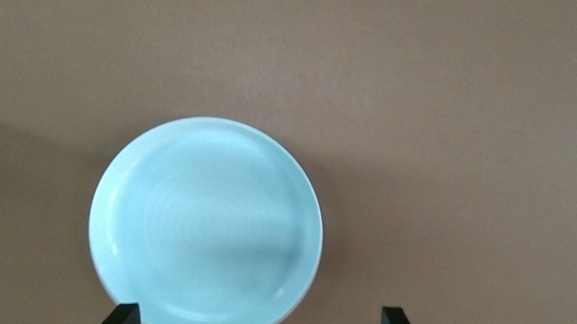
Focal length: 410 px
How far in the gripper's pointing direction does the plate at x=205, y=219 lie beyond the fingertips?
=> About 179 mm, forward only.
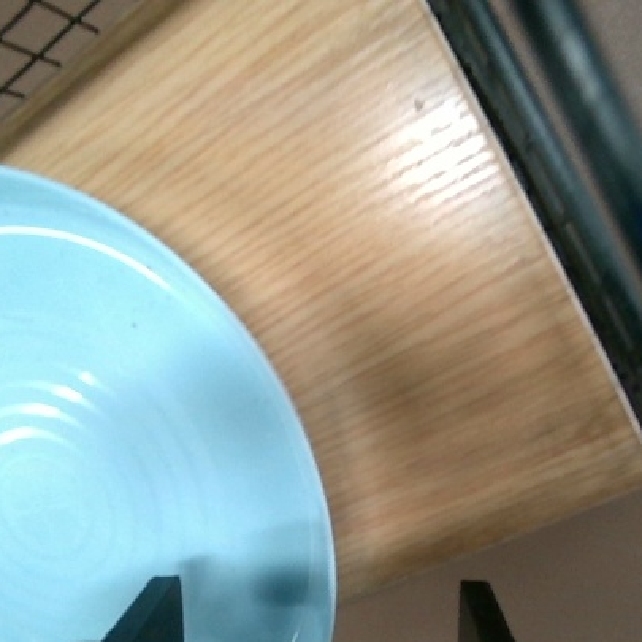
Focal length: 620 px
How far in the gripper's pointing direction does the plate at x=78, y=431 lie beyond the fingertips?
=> About 10 mm, forward only.
